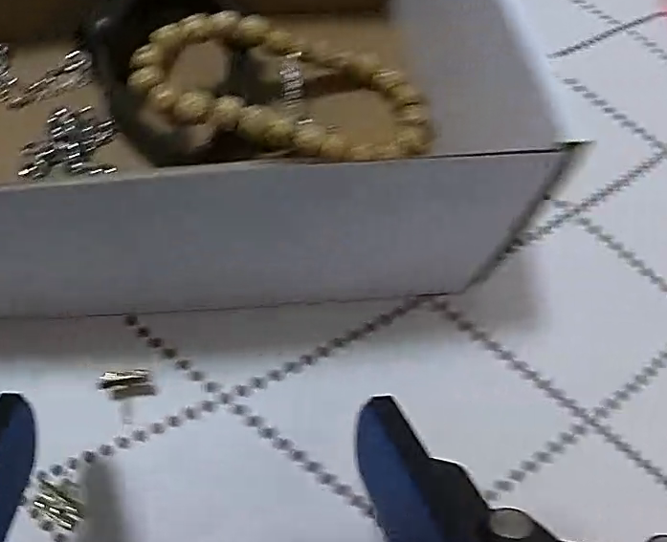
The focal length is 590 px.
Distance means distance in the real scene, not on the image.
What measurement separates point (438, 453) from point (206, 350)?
6.9 cm

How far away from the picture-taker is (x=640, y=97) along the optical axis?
21.5cm

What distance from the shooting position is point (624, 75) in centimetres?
21.9

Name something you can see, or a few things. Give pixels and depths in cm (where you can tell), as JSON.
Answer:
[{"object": "white cardboard box", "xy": [160, 233], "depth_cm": 11.7}, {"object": "wooden bead bracelet", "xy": [277, 91]}]

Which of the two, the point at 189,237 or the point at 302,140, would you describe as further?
the point at 302,140

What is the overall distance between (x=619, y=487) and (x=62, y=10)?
0.242 m

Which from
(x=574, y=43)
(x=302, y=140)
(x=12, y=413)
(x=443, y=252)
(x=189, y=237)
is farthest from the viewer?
(x=574, y=43)

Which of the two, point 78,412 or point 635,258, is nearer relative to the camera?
point 78,412

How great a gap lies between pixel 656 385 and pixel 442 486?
0.115 m

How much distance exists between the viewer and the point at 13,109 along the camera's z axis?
0.580 feet

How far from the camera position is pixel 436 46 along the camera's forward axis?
0.559 ft

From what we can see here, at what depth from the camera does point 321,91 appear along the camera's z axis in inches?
7.55

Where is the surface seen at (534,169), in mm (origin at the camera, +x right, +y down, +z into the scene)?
(41, -19, 112)

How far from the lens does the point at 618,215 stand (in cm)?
18.9

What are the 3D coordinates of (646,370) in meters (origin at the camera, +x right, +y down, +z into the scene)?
(0.101, 0.031, 0.167)

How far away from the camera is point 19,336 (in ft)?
0.487

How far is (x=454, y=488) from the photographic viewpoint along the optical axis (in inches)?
3.50

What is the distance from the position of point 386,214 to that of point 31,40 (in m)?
0.159
